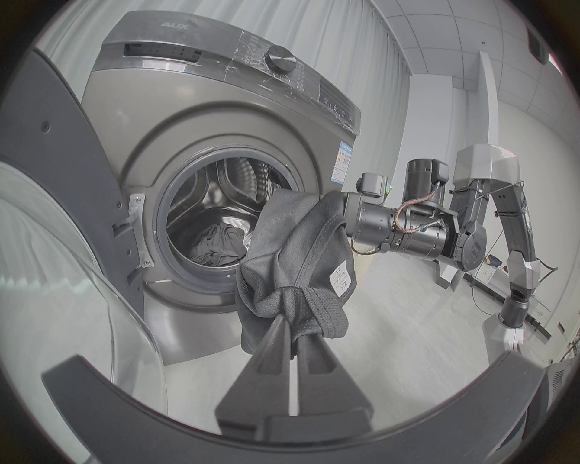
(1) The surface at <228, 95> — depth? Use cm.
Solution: 18.9 centimetres
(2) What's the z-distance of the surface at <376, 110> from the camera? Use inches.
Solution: 48.4 inches
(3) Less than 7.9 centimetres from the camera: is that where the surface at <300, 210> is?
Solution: no
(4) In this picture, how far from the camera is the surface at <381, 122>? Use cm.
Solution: 135.1 centimetres
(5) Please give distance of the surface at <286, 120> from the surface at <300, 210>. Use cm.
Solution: 21.1 centimetres
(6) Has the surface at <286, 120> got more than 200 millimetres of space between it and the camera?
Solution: yes
